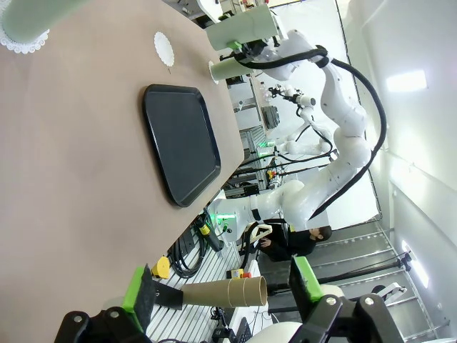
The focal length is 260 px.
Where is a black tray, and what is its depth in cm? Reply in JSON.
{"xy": [175, 112], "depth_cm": 59.6}
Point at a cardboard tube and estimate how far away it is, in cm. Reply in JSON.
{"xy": [254, 285], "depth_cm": 64.7}
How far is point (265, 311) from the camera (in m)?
1.200
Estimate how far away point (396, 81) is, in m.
2.772
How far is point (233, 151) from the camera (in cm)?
107.9
